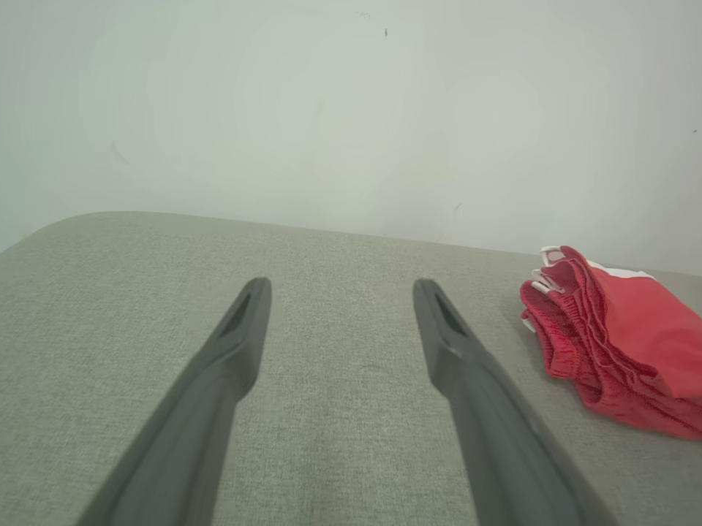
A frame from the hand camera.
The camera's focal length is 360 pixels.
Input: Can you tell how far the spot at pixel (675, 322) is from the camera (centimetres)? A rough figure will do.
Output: 28 cm or so.
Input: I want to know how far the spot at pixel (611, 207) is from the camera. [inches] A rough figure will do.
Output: I'd say 27 in.
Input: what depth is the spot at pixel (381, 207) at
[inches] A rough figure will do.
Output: Around 25 in.
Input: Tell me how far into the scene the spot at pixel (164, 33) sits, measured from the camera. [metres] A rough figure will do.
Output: Close to 0.49 m.
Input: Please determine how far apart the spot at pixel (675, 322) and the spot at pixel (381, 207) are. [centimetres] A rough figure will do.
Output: roughly 44 cm
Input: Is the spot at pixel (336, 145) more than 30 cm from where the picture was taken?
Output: yep
